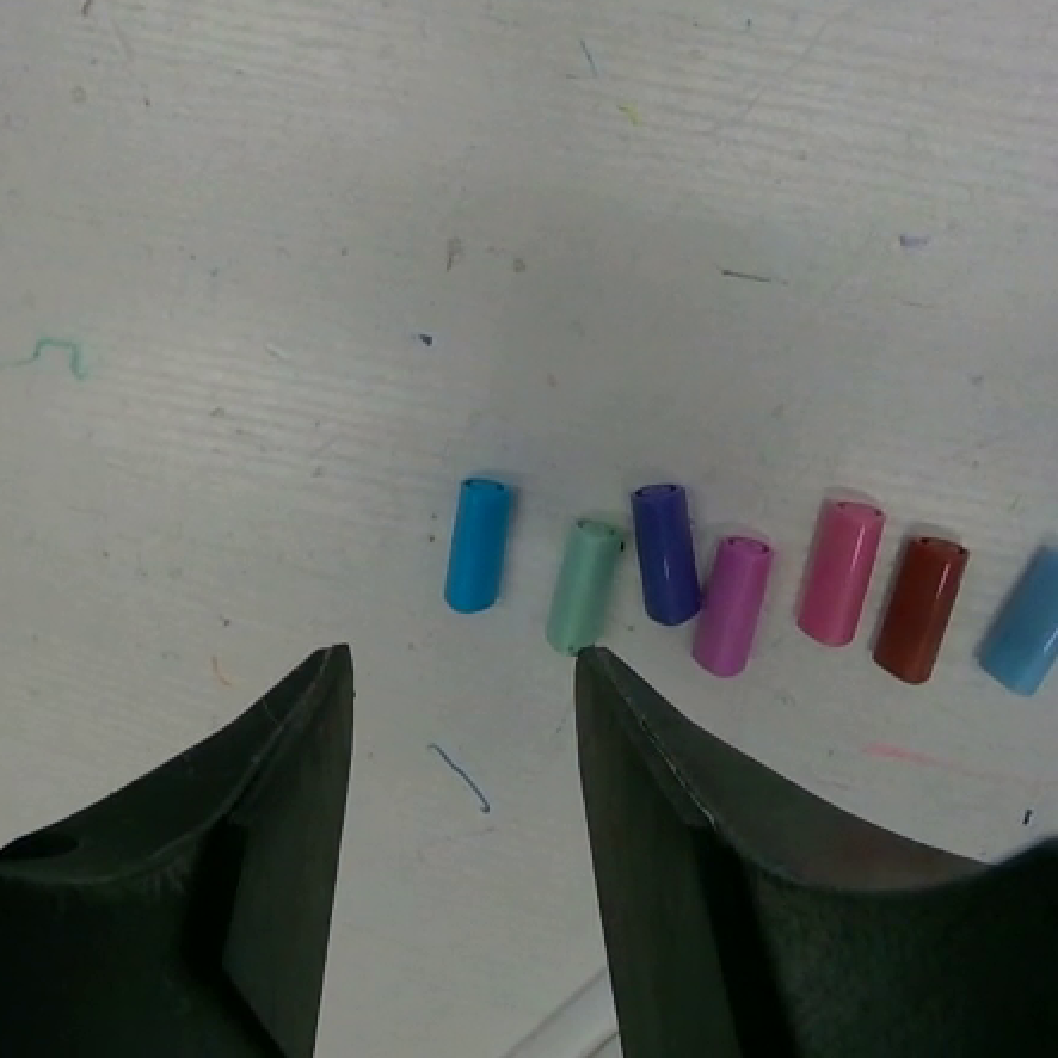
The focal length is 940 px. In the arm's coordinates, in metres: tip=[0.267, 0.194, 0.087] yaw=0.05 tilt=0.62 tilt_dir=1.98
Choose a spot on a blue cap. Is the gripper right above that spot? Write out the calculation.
Blue cap: pixel (1049, 603)
Going straight down, the gripper lands at: (544, 481)
Error right in the picture ≈ 0.108 m
Error up in the picture ≈ -0.017 m
Picture right, in the arm's axes = (cos(yaw), sin(yaw)) = (cos(0.05), sin(0.05)) = (0.999, 0.050)
Picture up, in the arm's axes = (-sin(yaw), cos(yaw)) = (-0.050, 0.999)
Move = error right × picture right + error up × picture up = 0.108 × (0.999, 0.050) + (-0.017) × (-0.050, 0.999) = (0.109, -0.012) m
Target = tip + move = (0.267, 0.194) + (0.109, -0.012) = (0.376, 0.182) m
Length of the move = √(0.109² + (-0.012)²) = 0.110 m
Lined up (within 0.02 m)? 0.110 ≥ 0.02, so no
